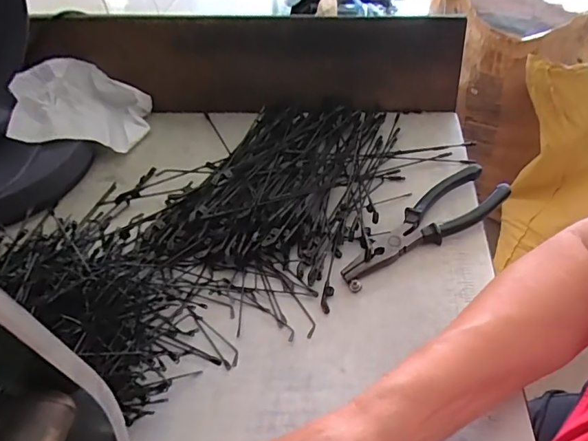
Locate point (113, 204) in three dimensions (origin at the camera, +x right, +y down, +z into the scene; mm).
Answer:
(-165, -15, 482)

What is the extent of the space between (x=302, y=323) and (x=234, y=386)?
0.065 m

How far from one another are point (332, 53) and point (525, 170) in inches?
29.08

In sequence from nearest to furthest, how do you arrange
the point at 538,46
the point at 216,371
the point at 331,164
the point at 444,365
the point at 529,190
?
the point at 444,365
the point at 216,371
the point at 331,164
the point at 538,46
the point at 529,190

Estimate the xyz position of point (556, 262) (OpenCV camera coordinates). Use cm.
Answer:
(17.3, 2.8, 27.7)

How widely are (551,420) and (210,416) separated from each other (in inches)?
11.79

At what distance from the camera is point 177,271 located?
16.25 inches

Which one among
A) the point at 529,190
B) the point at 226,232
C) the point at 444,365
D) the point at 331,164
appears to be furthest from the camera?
the point at 529,190

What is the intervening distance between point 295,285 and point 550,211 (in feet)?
3.081

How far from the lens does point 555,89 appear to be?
83.0 centimetres

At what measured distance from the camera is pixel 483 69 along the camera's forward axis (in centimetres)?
99.1

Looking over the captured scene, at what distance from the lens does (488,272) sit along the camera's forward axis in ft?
1.223

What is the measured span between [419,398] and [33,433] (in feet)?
0.523

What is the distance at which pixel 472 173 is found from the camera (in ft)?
1.426

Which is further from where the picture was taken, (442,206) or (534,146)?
(534,146)

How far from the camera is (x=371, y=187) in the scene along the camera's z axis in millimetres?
463

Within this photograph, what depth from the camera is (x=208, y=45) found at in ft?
1.721

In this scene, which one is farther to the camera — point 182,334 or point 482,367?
point 182,334

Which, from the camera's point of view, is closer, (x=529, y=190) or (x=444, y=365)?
(x=444, y=365)

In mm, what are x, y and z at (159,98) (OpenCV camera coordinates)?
(-152, -144, 586)

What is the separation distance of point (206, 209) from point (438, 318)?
22.3 cm

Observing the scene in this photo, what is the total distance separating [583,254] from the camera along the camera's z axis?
0.272 m

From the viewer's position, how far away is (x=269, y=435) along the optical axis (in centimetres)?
31.2
